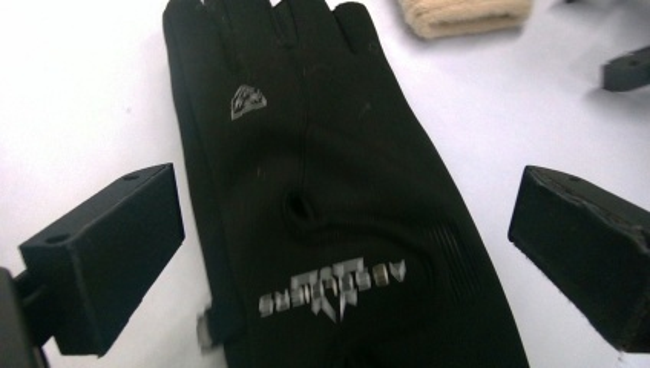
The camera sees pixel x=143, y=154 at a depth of 15.7 cm.
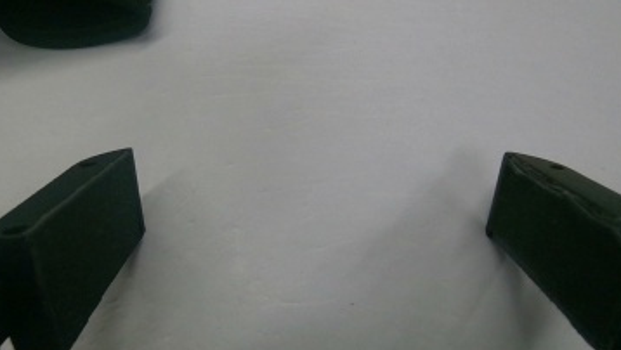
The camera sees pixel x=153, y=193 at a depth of 10.0 cm.
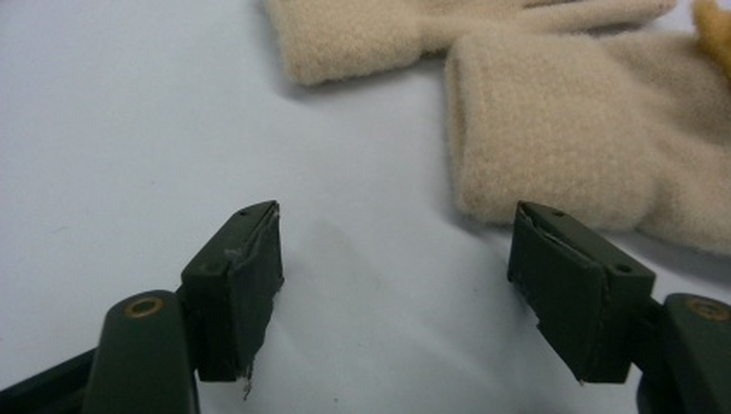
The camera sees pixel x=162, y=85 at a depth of 14.6 cm.
